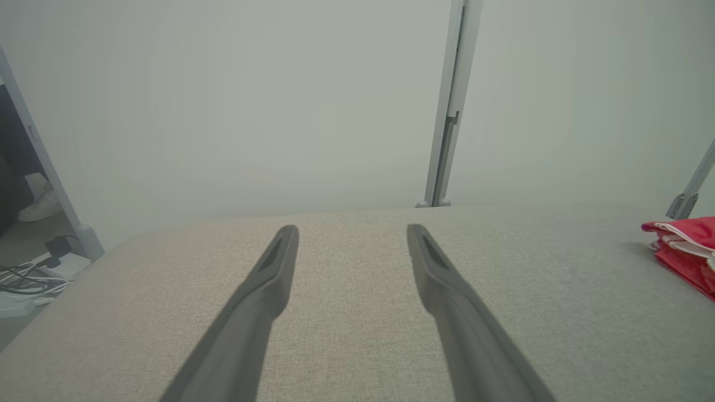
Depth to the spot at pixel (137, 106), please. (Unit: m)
0.602m
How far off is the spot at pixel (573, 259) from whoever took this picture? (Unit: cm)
37.0cm
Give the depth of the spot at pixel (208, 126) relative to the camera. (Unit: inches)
25.5in
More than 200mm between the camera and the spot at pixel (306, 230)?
yes
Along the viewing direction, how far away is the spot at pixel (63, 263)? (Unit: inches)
36.8in
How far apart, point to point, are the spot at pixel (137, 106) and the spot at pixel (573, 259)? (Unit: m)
0.889m
